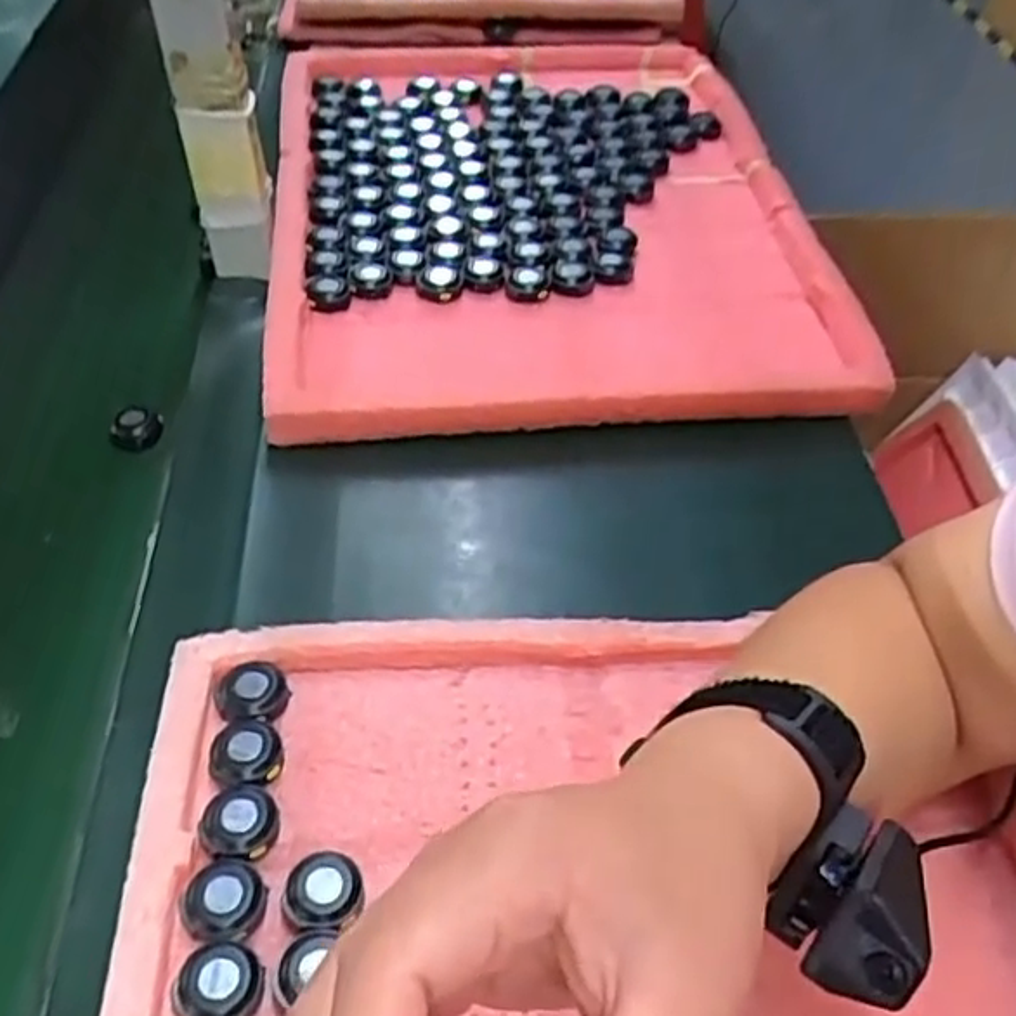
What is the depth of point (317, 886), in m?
0.379
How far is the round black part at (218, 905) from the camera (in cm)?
38.2
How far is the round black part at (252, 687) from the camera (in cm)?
44.9
